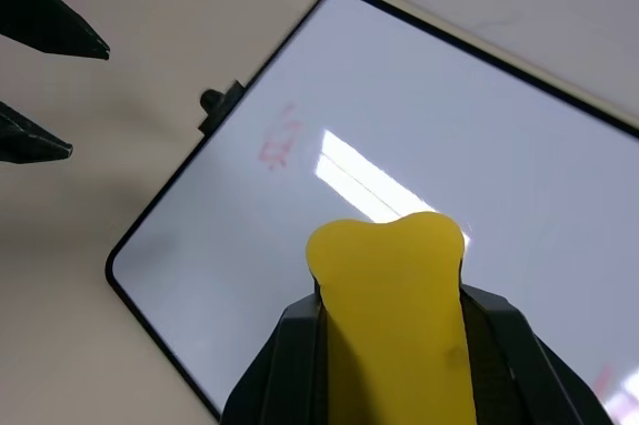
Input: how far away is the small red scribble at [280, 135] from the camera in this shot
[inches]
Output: 8.4 in.
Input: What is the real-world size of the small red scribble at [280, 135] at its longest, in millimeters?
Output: It's 34 mm long.
